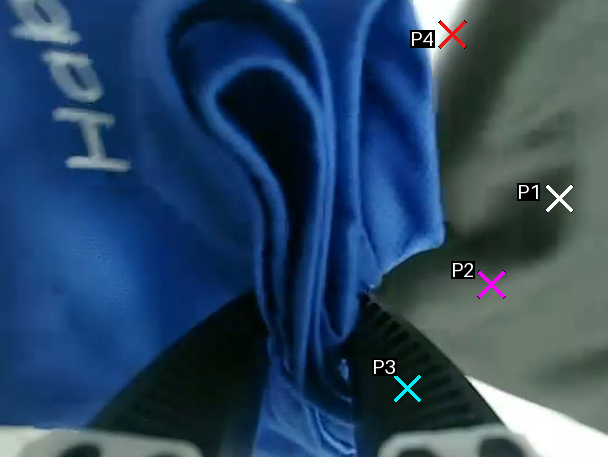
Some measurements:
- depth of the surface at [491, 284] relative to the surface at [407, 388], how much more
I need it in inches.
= 2.5
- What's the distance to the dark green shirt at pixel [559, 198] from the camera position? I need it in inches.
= 6.1
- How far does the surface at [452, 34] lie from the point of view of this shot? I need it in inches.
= 6.3
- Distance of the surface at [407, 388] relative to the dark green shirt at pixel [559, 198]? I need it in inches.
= 3.7
